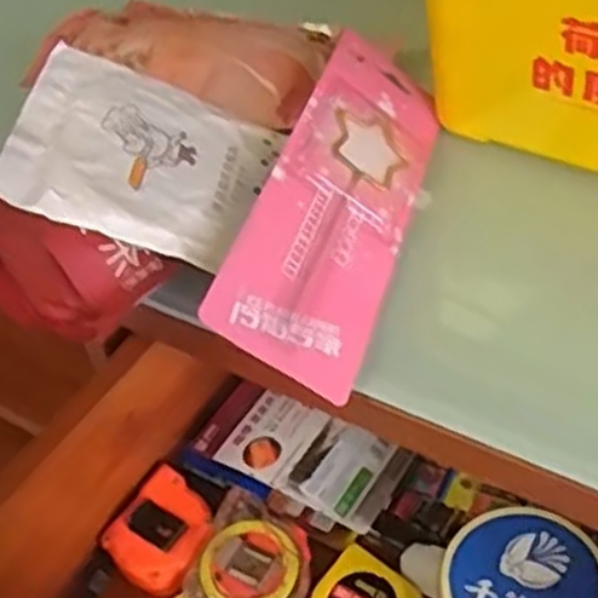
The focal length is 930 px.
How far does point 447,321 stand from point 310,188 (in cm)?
22.1

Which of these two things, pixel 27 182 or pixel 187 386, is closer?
pixel 27 182

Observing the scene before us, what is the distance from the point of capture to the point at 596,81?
1.553 feet

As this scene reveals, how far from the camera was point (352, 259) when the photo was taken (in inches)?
18.69

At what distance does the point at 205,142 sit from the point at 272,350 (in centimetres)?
13.6

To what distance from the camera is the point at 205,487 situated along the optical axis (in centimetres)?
60.2

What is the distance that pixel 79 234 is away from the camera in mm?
446

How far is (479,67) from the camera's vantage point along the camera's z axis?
52.1 centimetres

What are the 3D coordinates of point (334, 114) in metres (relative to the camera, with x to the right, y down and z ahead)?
(0.020, -0.103, 0.517)

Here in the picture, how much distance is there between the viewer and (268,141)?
1.705 ft

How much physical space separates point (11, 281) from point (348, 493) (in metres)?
0.226

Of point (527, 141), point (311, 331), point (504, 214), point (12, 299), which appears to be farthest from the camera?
point (504, 214)

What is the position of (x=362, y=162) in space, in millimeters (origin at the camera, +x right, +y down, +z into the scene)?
(35, -75, 511)

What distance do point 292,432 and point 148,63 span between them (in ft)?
0.815

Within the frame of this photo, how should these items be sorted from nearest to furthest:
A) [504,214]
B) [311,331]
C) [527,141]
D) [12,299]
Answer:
[311,331], [12,299], [527,141], [504,214]

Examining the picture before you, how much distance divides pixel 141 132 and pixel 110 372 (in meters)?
0.143

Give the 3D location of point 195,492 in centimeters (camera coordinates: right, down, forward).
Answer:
(-6.4, 12.0, 58.0)

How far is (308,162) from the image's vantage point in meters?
0.490

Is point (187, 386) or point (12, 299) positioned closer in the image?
point (12, 299)

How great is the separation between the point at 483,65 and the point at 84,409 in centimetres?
29.6

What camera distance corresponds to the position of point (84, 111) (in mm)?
486

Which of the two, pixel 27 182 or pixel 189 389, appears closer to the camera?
pixel 27 182

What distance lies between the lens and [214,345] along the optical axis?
59.4 centimetres
